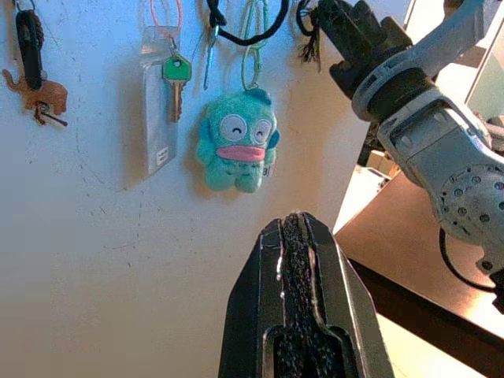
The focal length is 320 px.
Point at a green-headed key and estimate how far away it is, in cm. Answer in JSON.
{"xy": [177, 70], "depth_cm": 20.1}
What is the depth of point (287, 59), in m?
0.279
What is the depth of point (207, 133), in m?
0.250
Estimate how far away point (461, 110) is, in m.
0.229
